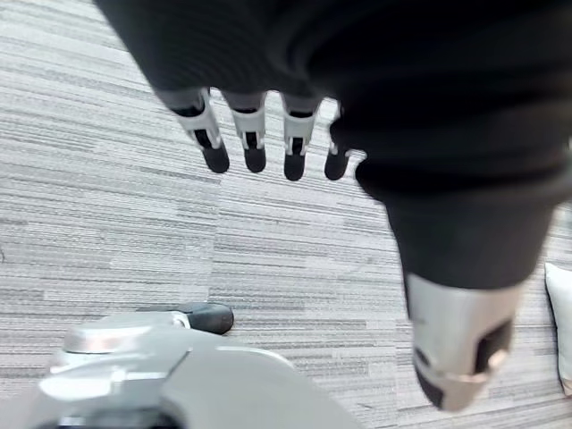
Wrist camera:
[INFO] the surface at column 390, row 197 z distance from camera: 5 centimetres
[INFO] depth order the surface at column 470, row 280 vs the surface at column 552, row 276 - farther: the surface at column 552, row 276
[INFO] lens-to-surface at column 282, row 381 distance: 16 centimetres
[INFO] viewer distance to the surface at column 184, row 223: 58 centimetres
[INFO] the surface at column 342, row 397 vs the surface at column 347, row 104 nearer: the surface at column 347, row 104
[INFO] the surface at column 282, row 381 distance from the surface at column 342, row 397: 58 centimetres
